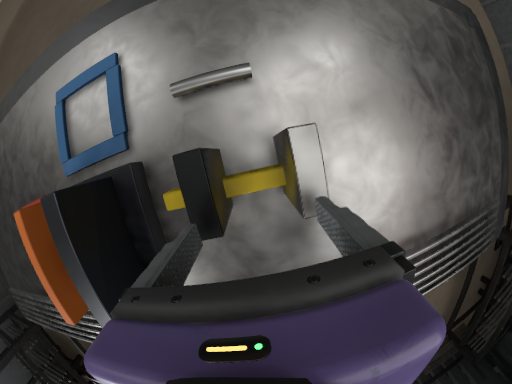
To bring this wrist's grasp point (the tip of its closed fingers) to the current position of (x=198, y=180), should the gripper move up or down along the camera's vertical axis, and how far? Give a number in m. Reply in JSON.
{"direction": "up", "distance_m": 0.039}

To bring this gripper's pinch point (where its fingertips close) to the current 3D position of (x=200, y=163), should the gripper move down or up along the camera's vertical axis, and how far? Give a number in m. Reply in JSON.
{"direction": "up", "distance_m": 0.055}

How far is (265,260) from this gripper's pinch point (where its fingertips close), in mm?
177

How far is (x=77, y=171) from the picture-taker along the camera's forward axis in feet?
0.944

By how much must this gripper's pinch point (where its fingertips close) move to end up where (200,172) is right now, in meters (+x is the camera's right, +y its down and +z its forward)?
(-0.052, -0.046, 0.001)

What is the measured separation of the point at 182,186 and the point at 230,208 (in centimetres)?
10.1

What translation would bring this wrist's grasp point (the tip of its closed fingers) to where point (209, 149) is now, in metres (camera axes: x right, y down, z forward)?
(-0.052, -0.075, 0.036)

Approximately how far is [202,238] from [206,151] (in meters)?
0.088

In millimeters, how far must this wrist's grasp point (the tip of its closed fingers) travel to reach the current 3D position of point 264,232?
148

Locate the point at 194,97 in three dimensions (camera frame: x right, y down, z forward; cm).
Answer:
(-9.4, -14.4, 28.0)

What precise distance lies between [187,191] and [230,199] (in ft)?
0.368

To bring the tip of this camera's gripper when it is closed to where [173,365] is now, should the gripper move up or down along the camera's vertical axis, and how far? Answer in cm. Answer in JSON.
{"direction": "down", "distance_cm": 1.6}

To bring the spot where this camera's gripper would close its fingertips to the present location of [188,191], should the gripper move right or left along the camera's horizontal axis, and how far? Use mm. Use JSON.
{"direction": "left", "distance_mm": 65}

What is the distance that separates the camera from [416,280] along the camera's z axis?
328mm

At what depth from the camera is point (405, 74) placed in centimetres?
27.3

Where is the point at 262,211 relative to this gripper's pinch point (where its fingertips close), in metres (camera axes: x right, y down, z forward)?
(0.009, 0.002, 0.135)

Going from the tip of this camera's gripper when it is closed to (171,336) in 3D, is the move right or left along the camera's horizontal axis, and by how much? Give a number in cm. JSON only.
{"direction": "left", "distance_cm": 2.6}

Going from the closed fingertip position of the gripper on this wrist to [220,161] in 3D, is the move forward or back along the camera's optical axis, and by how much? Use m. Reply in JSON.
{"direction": "forward", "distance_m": 0.096}

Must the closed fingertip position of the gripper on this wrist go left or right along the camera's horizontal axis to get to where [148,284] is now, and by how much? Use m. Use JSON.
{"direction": "left", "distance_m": 0.060}

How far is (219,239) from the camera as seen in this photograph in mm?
327
